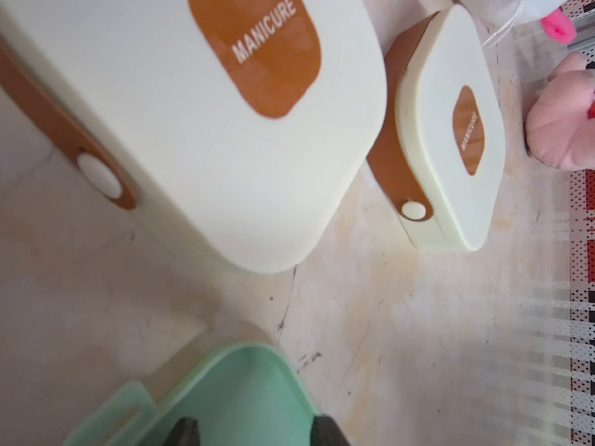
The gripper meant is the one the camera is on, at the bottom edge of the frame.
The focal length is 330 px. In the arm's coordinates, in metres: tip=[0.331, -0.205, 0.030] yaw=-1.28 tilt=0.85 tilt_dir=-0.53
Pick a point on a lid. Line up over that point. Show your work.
Lid: at (213, 66)
Spot straight below the gripper: (227, 421)
Gap right in the image ≈ -0.022 m
Gap up in the image ≈ 0.089 m
Image right, in the arm's axes = (cos(yaw), sin(yaw)) = (cos(-1.28), sin(-1.28)) = (0.287, -0.958)
Image up, in the arm's axes = (-sin(yaw), cos(yaw)) = (0.958, 0.287)
Move = gap right × image right + gap up × image up = -0.022 × (0.287, -0.958) + 0.089 × (0.958, 0.287) = (0.079, 0.047) m
Goal = tip + move = (0.331, -0.205) + (0.079, 0.047) = (0.410, -0.158) m
Distance to move = √(0.079² + 0.047²) = 0.092 m
Lined up already (within 0.02 m)? 0.092 ≥ 0.02, so no
